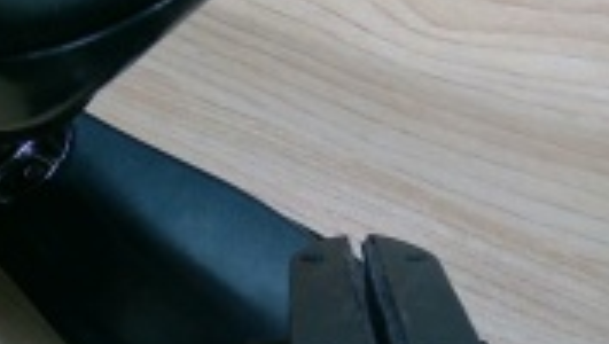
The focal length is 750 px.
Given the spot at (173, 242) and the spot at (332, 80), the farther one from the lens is the spot at (332, 80).
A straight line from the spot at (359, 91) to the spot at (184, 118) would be 4.6 cm long.
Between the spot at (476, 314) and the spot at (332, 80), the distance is 7.6 cm.
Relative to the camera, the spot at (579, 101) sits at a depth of 17.3 cm.
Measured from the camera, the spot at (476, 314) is 14.3 cm away.
